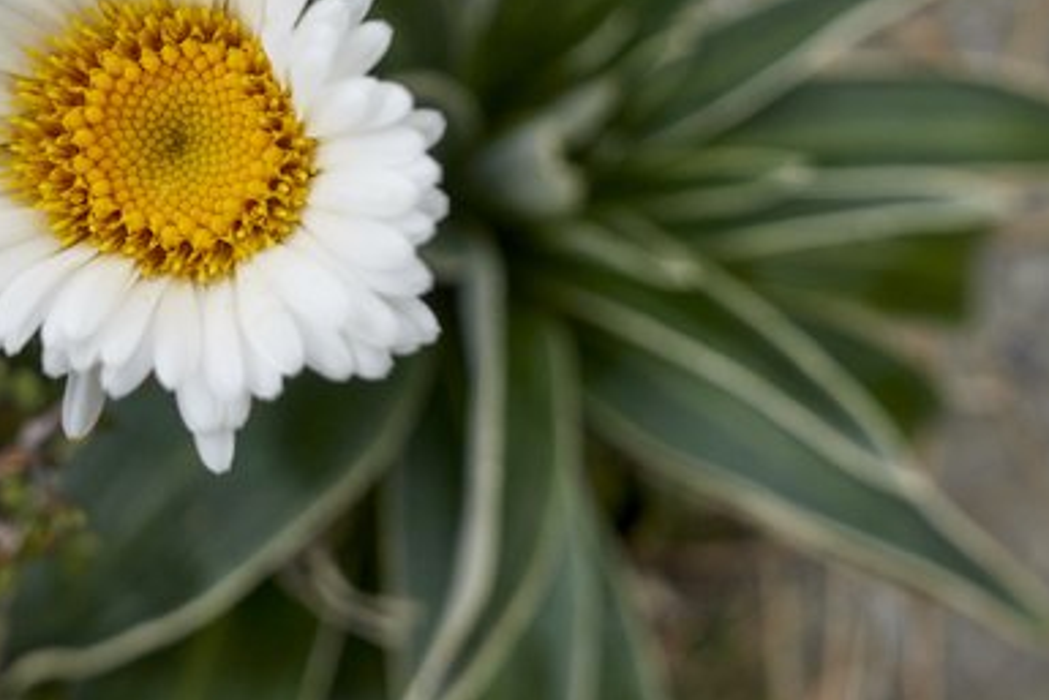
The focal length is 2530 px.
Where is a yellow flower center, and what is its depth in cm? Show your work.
Location: (159, 140)
Edges: (17, 77), (303, 202)
Span in the image = sqrt((303 - 17)**2 + (202 - 77)**2) = 312 px
Actual span ~ 2.0 cm
Distance = focal length * actual span / span in the image = 2530 * 2.0 / 312 = 16.2 cm
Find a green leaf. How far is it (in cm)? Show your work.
Location: (796, 475)
Edges: (584, 360), (1047, 616)
Span in the image = sqrt((1047 - 584)**2 + (616 - 360)**2) = 529 px
Actual span ~ 4.7 cm
Distance = focal length * actual span / span in the image = 2530 * 4.7 / 529 = 22.5 cm
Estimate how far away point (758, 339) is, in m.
0.23
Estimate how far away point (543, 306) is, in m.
0.23
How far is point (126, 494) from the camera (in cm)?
19.9
